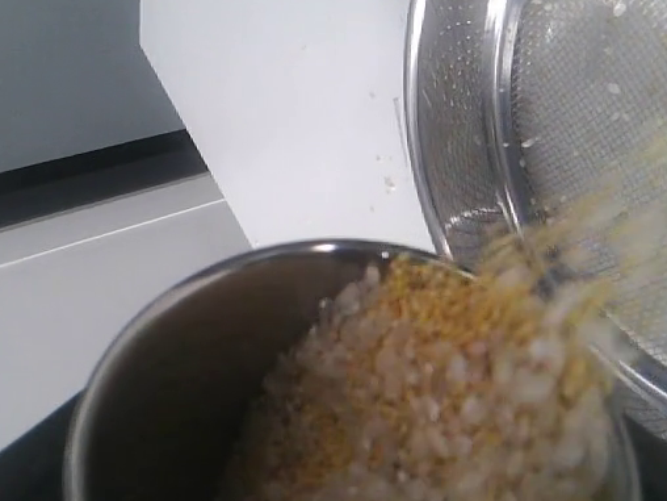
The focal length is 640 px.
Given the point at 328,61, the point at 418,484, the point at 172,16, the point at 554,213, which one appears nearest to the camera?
the point at 418,484

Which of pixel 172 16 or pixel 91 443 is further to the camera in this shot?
pixel 172 16

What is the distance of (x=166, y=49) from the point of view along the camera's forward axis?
0.626 meters

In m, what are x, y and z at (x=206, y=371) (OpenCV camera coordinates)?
(-0.020, 0.019, 0.102)

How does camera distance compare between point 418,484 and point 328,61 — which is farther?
point 328,61

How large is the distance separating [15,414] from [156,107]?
47.8 cm

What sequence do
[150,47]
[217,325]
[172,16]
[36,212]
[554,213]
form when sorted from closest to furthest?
[217,325]
[554,213]
[172,16]
[150,47]
[36,212]

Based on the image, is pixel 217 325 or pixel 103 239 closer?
pixel 217 325

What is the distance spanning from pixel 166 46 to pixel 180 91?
0.145 feet

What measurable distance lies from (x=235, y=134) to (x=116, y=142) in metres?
0.556

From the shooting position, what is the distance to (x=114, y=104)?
36.61 inches

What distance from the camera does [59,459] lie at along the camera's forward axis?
0.257 ft

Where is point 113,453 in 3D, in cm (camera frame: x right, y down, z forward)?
(-3.0, 2.8, 8.9)

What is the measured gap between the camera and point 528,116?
24.8cm

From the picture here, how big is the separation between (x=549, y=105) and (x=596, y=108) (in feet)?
0.067

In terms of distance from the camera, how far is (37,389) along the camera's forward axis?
2.888 feet

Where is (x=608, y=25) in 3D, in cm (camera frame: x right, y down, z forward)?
(8.6, -7.1, 20.6)

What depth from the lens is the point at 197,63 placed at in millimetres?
564

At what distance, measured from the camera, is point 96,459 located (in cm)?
8.5

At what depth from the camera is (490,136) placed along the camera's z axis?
259 millimetres

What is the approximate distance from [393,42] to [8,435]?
767 millimetres

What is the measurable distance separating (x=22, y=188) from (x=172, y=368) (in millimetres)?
1055

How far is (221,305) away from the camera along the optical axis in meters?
0.100
